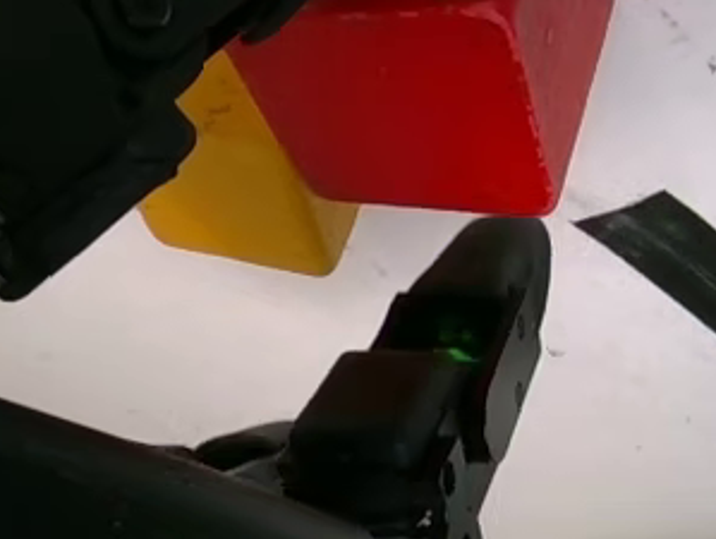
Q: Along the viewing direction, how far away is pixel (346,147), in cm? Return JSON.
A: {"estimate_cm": 15.6}
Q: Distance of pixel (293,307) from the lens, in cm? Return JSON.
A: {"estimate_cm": 35.2}
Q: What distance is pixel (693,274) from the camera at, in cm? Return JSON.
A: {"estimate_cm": 24.7}
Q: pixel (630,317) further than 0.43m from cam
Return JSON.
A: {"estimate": false}
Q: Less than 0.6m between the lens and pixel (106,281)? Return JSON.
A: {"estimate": true}
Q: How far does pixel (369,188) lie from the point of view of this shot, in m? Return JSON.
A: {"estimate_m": 0.165}
